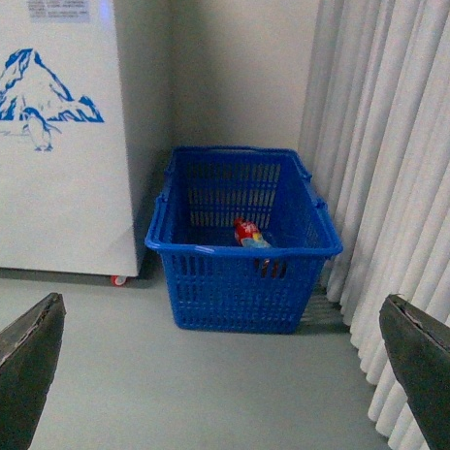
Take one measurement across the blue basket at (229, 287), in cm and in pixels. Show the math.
Actual span ≈ 33.7 cm
Opposite edges: (146, 237), (339, 242)
Span in pixels = sqrt((339 - 146)^2 + (242 - 237)^2) = 193 px
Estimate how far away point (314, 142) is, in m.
0.987
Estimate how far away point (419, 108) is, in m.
0.535
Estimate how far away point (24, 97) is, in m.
0.685
